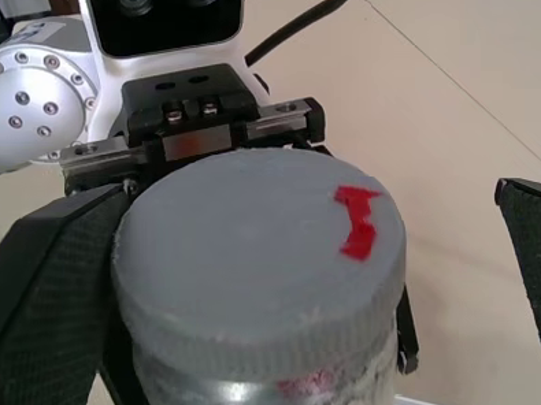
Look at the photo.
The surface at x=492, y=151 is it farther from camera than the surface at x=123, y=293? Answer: Yes
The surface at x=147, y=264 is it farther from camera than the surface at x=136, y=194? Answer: No
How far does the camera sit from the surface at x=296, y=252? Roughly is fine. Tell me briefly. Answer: 0.08 meters, roughly.
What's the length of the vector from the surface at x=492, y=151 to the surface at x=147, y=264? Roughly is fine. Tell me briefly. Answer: It's about 0.36 meters.
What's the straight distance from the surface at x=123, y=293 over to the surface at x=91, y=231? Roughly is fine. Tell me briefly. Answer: Roughly 0.01 meters.
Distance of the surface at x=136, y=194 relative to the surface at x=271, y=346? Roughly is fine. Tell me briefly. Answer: Best guess: 0.08 meters.
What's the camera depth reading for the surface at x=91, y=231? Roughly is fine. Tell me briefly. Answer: Its depth is about 0.08 meters.
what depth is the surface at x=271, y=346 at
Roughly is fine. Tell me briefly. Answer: 0.07 meters, roughly.
